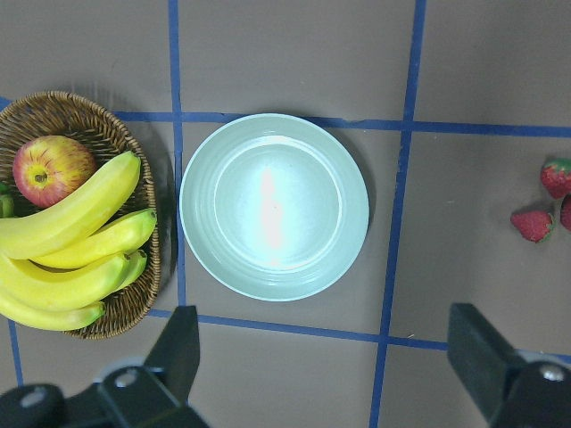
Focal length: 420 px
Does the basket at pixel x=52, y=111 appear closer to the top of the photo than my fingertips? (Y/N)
Y.
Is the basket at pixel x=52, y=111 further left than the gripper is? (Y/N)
Y.
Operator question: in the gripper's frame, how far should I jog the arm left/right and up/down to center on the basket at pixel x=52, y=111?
Left: 10.7 inches / up: 3.3 inches.
